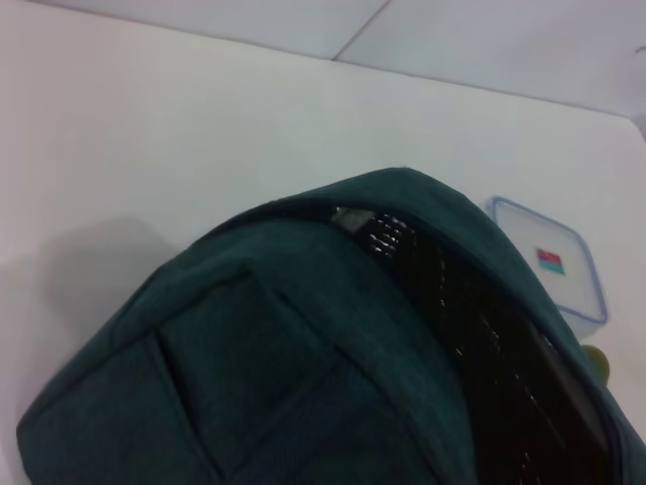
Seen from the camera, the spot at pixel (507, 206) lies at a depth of 60.9cm.
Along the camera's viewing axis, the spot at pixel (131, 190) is 35.9cm out.
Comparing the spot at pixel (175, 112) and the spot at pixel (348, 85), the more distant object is the spot at pixel (348, 85).
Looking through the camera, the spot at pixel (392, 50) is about 54.5cm away.
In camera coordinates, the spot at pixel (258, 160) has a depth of 43.1cm.
